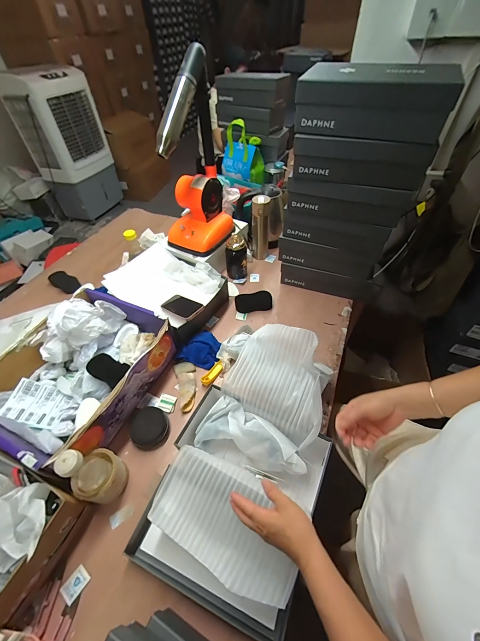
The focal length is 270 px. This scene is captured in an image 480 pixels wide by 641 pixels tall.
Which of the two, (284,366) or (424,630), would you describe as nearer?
(424,630)

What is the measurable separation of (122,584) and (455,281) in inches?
48.14

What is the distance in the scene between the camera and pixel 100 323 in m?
0.709

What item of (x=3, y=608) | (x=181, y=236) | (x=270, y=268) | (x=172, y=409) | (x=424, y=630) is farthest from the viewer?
(x=270, y=268)

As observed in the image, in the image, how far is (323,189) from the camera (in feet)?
2.281

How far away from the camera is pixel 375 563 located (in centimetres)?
38.1

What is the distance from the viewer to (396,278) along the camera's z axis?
1039 mm

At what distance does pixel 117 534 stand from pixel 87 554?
0.185 ft

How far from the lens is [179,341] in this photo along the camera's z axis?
0.803m

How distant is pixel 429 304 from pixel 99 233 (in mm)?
1409

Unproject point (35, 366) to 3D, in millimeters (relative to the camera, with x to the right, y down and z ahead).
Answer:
(-550, 123, 727)

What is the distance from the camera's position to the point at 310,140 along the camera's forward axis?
63.1 cm

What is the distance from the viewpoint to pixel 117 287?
86.1 centimetres

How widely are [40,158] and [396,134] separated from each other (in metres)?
2.657

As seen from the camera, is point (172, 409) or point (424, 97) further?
point (172, 409)

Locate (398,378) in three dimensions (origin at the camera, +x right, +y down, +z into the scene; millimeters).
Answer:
(758, 279, 1294)

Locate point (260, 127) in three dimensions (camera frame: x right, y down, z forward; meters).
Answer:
(0.094, -0.879, 1.234)

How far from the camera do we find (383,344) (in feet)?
4.395

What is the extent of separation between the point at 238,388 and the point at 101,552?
408 millimetres

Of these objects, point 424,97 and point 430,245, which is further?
point 430,245

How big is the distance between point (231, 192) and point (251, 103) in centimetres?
52.8

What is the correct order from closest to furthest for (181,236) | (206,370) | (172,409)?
(172,409), (206,370), (181,236)

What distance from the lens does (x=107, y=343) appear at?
2.531ft
